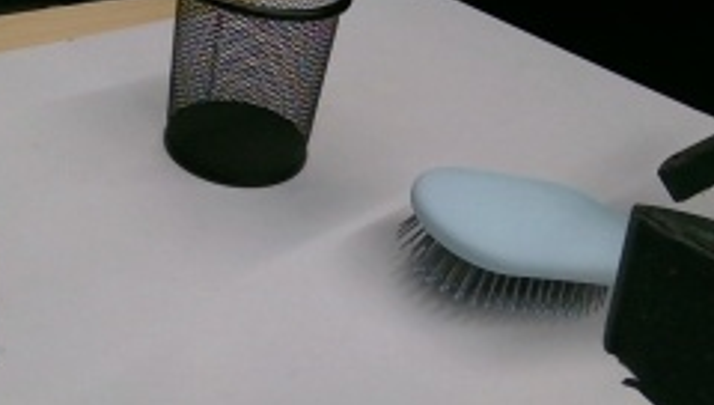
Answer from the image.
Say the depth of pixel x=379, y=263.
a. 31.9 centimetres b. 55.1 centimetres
a
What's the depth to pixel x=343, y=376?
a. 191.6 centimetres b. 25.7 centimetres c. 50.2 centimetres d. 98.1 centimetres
b
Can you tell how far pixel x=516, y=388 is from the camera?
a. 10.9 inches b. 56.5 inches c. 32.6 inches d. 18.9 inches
a
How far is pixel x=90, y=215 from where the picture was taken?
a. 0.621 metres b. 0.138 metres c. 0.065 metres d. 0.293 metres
d
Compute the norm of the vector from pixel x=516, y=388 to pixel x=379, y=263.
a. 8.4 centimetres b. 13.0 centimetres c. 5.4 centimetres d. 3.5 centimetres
a
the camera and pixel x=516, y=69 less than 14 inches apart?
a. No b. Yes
a
